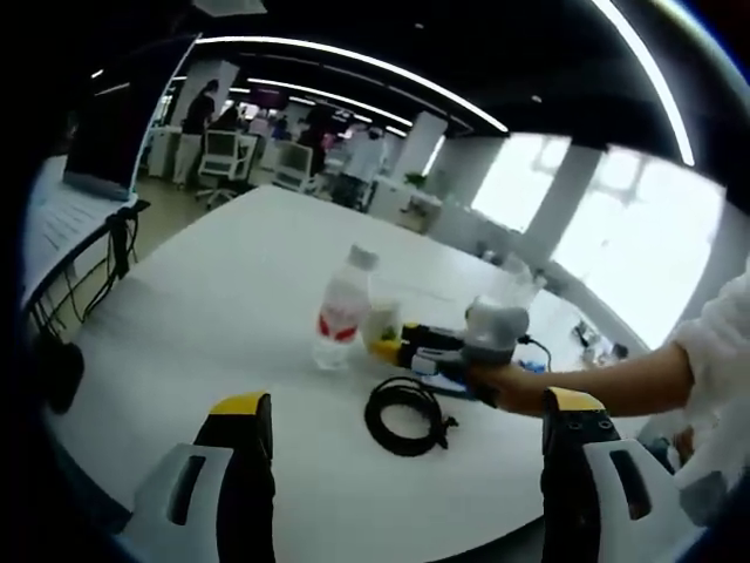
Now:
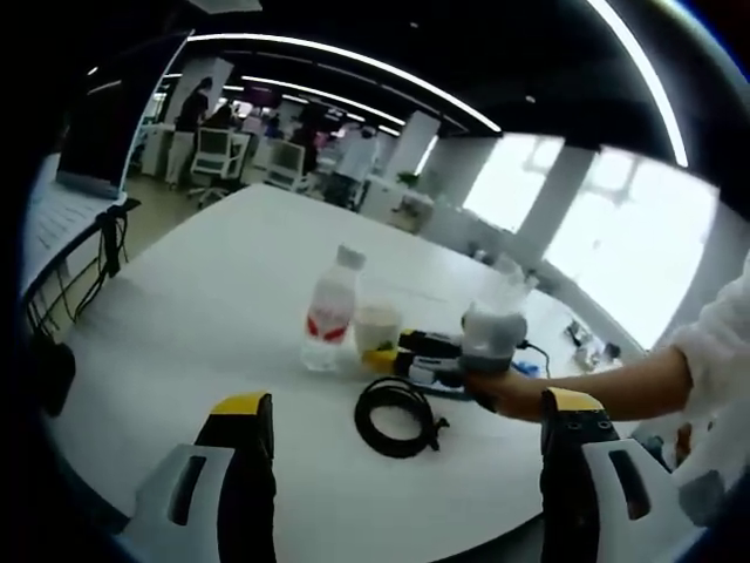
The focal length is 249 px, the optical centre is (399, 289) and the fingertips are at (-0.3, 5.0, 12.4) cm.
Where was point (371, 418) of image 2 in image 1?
[381, 417]
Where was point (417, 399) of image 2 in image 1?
[427, 398]
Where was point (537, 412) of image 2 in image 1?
[538, 407]
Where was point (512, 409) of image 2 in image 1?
[513, 404]
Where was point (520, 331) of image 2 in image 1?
[522, 324]
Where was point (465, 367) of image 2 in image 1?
[468, 358]
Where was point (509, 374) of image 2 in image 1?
[511, 368]
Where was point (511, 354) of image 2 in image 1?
[513, 347]
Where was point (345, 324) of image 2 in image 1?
[356, 323]
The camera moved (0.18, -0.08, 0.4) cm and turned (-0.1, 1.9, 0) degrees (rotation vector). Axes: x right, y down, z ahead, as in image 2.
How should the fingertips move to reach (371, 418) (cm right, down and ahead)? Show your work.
Same point in image 1: (381, 417)
Lens distortion: small
With the camera's turn undone = (381, 417) rotated by (0.1, -1.9, 0) degrees = (373, 417)
Shift in x = 373 - 371 = 2 px, too small to triangulate
Depth ≈ 28.3 cm
Right of the camera ≈ -3.5 cm
Down from the camera ≈ 16.3 cm
From the fingertips = (right, down, depth) - fingertips = (-3.5, 16.3, 28.3) - (-0.3, 5.0, 12.4) = (-3.2, 11.3, 15.9) cm
Is that point where the fingertips would close? no
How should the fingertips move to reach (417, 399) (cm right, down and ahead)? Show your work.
Same point in image 1: (427, 398)
Lens distortion: small
With the camera's turn undone = (427, 398) rotated by (0.1, -1.9, 0) degrees = (419, 397)
Shift in x = 419 - 417 = 2 px, too small to triangulate
Depth ≈ 32.9 cm
Right of the camera ≈ 2.5 cm
Down from the camera ≈ 15.6 cm
From the fingertips = (right, down, depth) - fingertips = (2.5, 15.6, 32.9) - (-0.3, 5.0, 12.4) = (2.8, 10.6, 20.5) cm
Is that point where the fingertips would close? no
